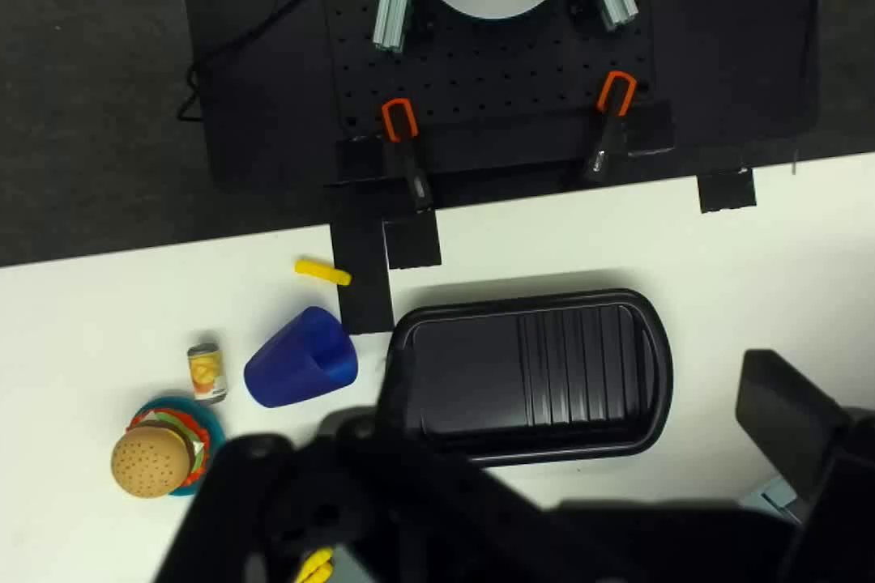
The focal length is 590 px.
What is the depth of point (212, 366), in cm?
56.7
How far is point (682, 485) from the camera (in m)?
0.565
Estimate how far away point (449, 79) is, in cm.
57.3
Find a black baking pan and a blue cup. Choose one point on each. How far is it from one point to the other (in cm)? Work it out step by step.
Black baking pan: at (529, 381), depth ≈ 55.8 cm
Blue cup: at (302, 365), depth ≈ 51.4 cm
Offset across the image ≈ 20.2 cm
Depth offset = 55.8 - 51.4 = 4.4 cm
Distance = √(offset across the image² + depth offset²) = √(20.2² + 4.4²) = 20.7 cm
